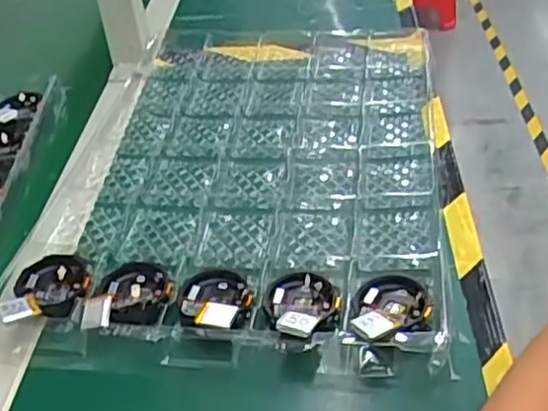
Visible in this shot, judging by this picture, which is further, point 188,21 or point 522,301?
point 522,301

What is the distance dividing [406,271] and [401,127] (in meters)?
0.191

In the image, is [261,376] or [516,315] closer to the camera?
[261,376]

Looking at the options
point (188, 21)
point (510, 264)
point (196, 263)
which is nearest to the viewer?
point (196, 263)

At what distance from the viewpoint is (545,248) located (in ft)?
5.137

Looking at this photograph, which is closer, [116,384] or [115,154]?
[116,384]

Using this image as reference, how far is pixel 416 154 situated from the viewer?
581 mm

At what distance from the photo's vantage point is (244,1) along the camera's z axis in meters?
0.940

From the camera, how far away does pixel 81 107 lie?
0.744m

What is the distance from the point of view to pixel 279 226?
1.728ft

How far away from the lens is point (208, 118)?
2.177ft

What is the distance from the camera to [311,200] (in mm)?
548

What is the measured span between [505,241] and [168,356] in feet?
4.240

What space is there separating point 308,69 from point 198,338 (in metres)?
0.373

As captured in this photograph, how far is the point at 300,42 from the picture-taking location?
2.517ft

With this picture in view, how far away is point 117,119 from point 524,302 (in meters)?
1.073

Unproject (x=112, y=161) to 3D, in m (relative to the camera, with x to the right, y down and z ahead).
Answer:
(-0.141, -0.038, 0.609)

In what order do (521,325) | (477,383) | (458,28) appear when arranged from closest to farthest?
(477,383)
(521,325)
(458,28)

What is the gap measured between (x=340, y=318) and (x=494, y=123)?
1863mm

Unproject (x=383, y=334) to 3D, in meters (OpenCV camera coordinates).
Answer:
(0.064, 0.075, 0.404)

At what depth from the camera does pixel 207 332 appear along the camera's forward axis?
1.396 ft

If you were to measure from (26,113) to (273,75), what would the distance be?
0.813 ft

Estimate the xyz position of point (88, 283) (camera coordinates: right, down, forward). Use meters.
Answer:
(-0.127, 0.053, 0.479)
